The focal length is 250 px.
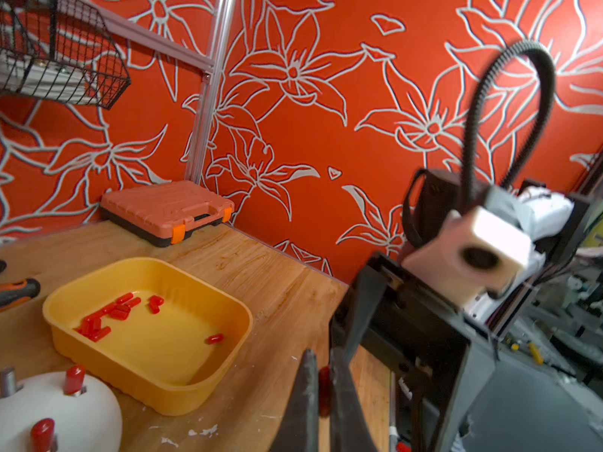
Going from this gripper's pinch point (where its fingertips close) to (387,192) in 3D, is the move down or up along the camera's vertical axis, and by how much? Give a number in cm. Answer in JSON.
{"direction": "up", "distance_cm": 13.8}

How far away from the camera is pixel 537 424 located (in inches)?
19.24

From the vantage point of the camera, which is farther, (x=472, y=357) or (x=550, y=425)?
(x=550, y=425)

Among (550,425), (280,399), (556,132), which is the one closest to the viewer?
(280,399)

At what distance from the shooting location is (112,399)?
256 millimetres

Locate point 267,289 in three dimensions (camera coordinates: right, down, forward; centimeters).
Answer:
(-7.5, 13.7, 60.2)

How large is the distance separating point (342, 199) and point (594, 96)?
611 mm

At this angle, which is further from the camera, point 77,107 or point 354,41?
point 354,41

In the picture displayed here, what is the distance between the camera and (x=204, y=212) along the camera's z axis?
0.733 metres

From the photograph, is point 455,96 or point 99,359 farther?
point 455,96

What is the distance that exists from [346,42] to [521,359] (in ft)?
3.096

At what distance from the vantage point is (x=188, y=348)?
1.370ft

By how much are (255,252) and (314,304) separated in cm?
22.6

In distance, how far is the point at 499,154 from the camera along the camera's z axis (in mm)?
583

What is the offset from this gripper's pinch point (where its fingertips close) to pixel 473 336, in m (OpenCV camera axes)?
(0.111, 0.024, 0.072)

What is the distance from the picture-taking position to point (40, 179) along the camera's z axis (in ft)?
1.736

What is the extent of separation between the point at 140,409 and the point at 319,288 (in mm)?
420

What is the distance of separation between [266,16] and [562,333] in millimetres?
1578

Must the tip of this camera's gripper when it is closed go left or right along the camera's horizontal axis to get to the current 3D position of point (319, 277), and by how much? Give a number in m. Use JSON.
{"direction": "right", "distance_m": 0.045}

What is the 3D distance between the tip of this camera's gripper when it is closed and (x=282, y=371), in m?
0.381

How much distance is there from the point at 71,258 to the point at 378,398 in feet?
1.981

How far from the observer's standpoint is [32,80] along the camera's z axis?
36.3 centimetres

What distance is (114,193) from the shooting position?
2.106 feet

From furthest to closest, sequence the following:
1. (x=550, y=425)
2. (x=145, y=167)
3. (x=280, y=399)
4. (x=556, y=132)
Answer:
(x=145, y=167) → (x=556, y=132) → (x=550, y=425) → (x=280, y=399)

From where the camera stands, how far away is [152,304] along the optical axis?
1.501 feet

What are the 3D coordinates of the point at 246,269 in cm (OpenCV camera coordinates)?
(-13.1, 10.0, 64.2)

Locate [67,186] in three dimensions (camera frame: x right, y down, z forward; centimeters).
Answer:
(-48.7, -7.8, 57.4)
